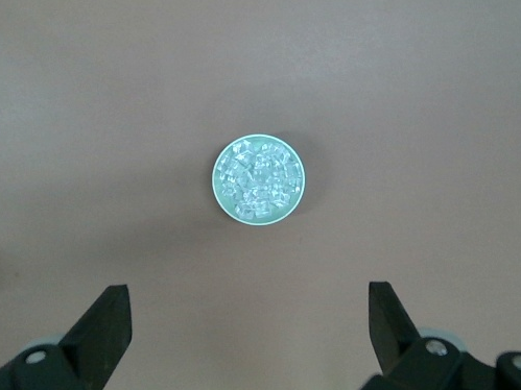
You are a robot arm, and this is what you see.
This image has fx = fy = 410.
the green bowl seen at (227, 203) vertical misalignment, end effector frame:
down 7.9 cm
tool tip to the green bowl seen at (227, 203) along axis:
42.7 cm
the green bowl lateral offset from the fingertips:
left 5.9 cm
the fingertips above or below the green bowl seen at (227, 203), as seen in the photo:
below
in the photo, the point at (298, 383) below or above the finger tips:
below
